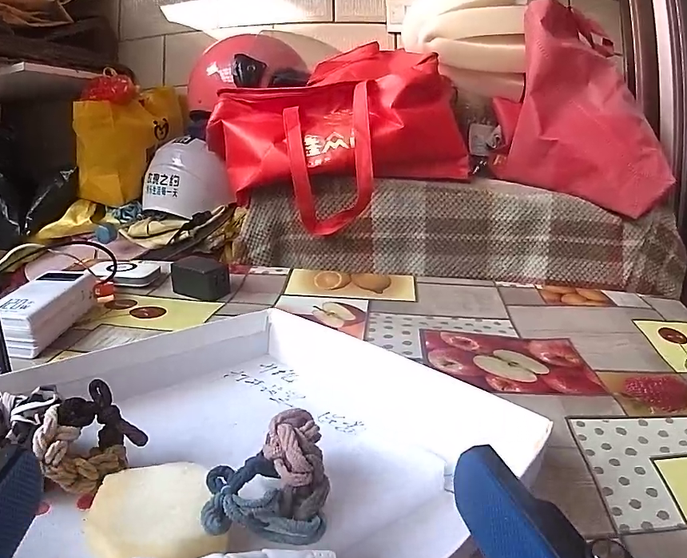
What's the camera depth reading for the yellow sponge at column 158, row 519 (centimetres)?
roughly 17.7 centimetres
What's the camera depth reading for pixel column 264, row 50 (centimetres)?
roughly 84.5 centimetres
What's the camera depth reading for pixel column 547, row 183 (centimetres)?
roughly 70.8 centimetres
What's the camera depth reading for pixel column 215, row 96 (centimetres)?
roughly 82.8 centimetres
